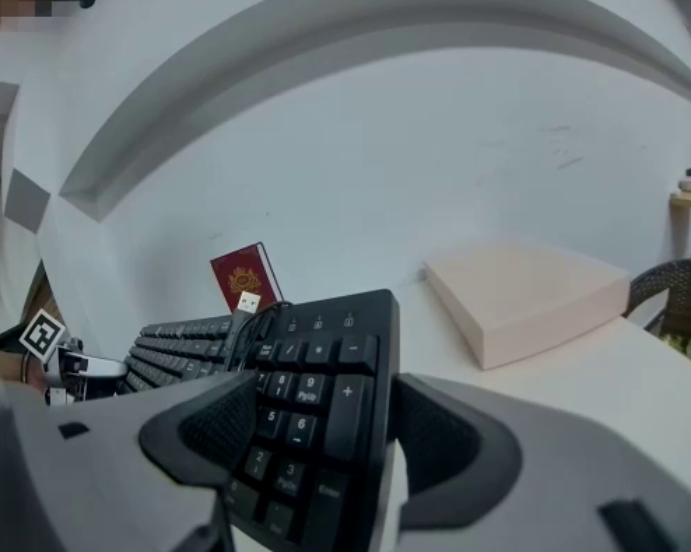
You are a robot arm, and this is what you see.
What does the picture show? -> A gripper's wrist camera looks over a black keyboard on a white table, with a dark red booklet and a pale box nearby.
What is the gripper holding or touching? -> The gripper's jaws are around the number pad end of a black keyboard and appear to be gripping it.
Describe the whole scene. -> A black keyboard with its cable and USB plug lying on top is between the gripper's two jaws, over a white table. A dark red booklet with a gold emblem is behind it, and a pale box sits to the right. Behind the table is a plain, light wall, and another device with a black-and-white square marker is at the left.
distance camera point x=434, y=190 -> Roughly 47.3 centimeters
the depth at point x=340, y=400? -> Roughly 7.8 centimeters
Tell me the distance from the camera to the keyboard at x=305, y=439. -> Roughly 7.1 centimeters
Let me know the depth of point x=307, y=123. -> Roughly 43.7 centimeters
